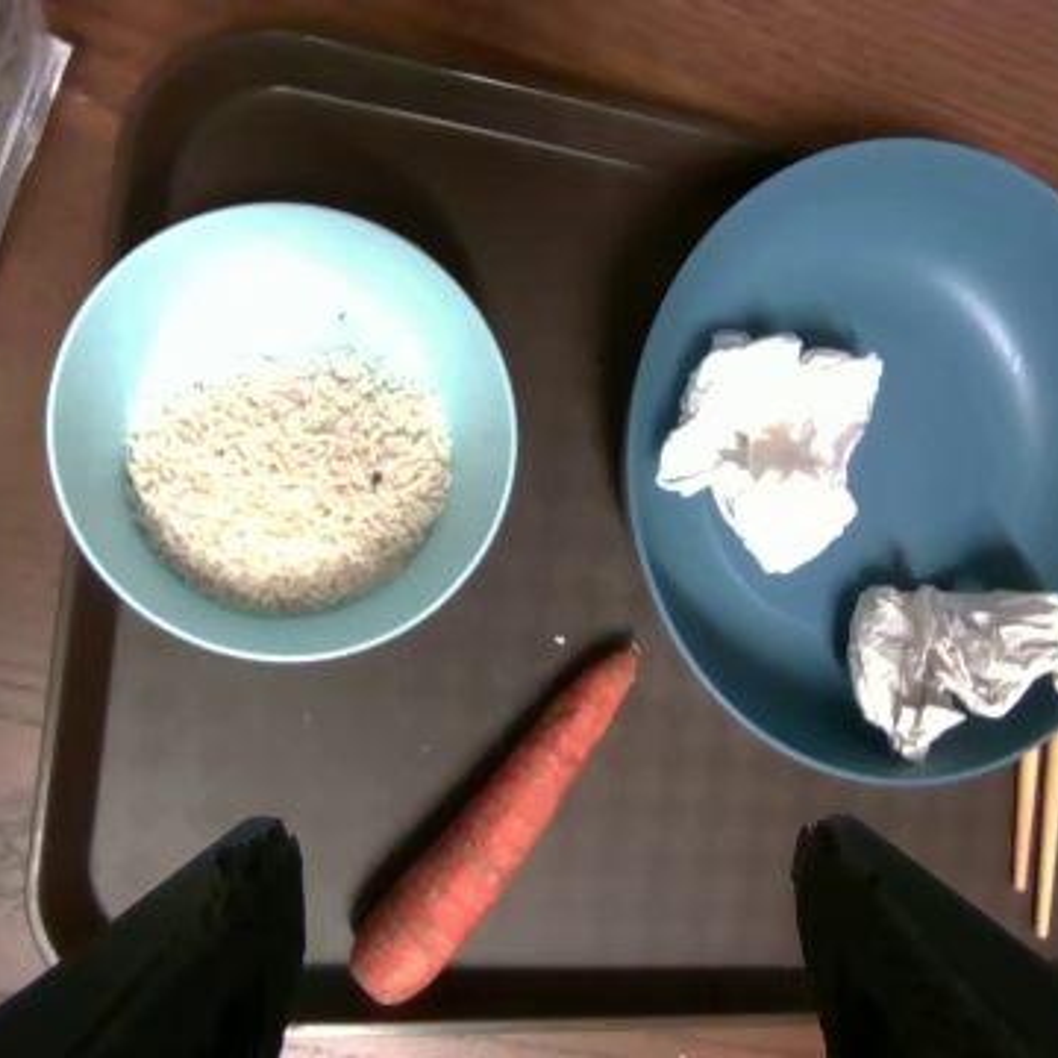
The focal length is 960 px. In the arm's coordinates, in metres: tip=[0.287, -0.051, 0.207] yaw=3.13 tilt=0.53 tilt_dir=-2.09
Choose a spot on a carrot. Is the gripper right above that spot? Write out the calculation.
Carrot: at (433, 909)
Spot straight below the gripper: (364, 652)
Offset right in the picture ≈ 0.023 m
Offset up in the picture ≈ -0.080 m
Picture right, in the arm's axes = (cos(yaw), sin(yaw)) = (cos(3.13), sin(3.13)) = (-1.000, 0.012)
Picture up, in the arm's axes = (-sin(yaw), cos(yaw)) = (-0.012, -1.000)
Move = offset right * picture right + offset up * picture up = 0.023 * (-1.000, 0.012) + (-0.080) * (-0.012, -1.000) = (-0.022, 0.080) m
Goal = tip + move = (0.287, -0.051) + (-0.022, 0.080) = (0.265, 0.029) m
Length of the move = sqrt((-0.022)^2 + 0.080^2) = 0.083 m
Lined up (within 0.02 m)? 0.083 >= 0.02, so no
